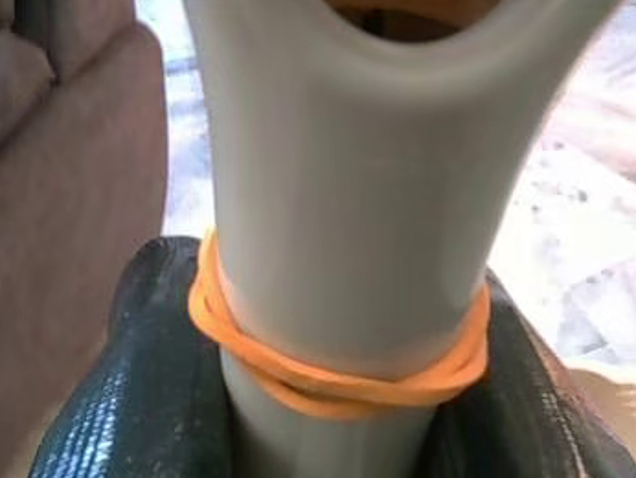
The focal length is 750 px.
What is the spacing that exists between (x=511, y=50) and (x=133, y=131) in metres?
0.934

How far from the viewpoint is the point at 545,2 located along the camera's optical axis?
0.204 ft

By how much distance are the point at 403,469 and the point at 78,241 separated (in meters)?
0.856

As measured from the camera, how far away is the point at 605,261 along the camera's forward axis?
1293 mm

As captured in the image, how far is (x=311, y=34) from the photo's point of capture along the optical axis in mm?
59

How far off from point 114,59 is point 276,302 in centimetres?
91.5

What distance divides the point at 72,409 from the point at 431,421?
34mm

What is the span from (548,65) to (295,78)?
21 mm

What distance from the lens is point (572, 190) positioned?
1.462 metres

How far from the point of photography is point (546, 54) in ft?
0.207

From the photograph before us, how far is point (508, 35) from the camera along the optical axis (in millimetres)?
62

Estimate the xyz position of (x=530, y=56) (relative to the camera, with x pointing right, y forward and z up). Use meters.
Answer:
(0.017, 0.062, 0.015)

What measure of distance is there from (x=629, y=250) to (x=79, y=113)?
93.5 cm

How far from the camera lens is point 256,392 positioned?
0.063 meters

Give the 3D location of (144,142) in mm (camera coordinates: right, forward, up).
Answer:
(-233, 990, 129)

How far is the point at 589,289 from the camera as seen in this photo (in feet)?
4.066

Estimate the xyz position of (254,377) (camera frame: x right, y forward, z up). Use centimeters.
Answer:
(-0.5, 6.2, -1.1)

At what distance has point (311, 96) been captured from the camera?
0.060 m
